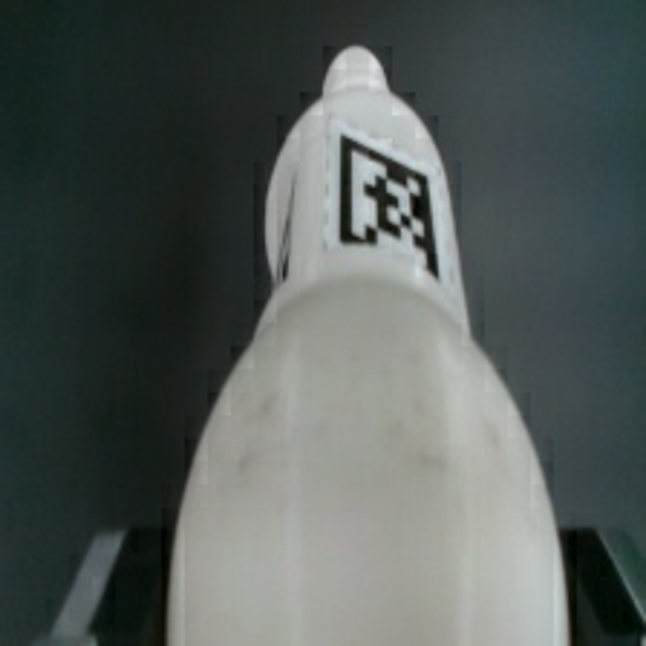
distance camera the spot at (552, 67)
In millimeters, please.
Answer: around 247 millimeters
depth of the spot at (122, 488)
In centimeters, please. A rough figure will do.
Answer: around 19 centimeters
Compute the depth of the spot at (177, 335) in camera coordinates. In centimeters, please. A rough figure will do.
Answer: around 20 centimeters
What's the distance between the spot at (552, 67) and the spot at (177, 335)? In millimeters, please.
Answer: around 209 millimeters
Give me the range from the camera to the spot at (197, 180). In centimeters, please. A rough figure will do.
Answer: around 20 centimeters
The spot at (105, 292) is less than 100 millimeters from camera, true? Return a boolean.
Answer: false
